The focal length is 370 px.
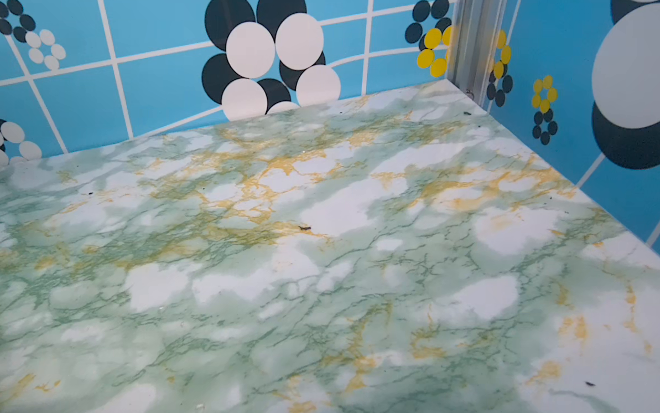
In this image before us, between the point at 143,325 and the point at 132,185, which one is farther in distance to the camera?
the point at 132,185

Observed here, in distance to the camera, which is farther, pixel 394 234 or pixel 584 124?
pixel 584 124

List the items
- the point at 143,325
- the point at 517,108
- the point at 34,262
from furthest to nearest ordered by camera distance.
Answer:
the point at 517,108 > the point at 34,262 > the point at 143,325

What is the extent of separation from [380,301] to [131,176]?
264mm

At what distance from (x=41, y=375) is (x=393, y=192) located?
10.26 inches

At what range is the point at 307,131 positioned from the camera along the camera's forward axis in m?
0.383

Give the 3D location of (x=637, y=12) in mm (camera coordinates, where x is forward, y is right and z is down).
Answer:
(303, 213, -127)

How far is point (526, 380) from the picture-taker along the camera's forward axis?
18.4cm

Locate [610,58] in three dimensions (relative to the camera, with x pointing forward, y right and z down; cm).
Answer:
(32.6, 21.3, -10.5)

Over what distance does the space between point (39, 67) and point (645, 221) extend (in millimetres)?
576

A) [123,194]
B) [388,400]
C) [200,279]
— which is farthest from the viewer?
[123,194]

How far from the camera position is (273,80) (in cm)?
44.7

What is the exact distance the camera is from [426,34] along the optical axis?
18.10 inches

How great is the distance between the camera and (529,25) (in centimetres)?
40.2

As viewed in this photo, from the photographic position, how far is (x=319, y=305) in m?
0.220

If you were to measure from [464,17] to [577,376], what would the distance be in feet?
1.232

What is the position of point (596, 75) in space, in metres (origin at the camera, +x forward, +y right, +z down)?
(0.339, 0.211, -0.098)

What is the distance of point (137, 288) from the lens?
0.235m

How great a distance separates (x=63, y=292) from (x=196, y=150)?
180 mm

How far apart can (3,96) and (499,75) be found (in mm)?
556

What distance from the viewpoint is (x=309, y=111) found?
414 mm

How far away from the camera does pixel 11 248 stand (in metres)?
0.273

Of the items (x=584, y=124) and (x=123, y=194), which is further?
(x=584, y=124)
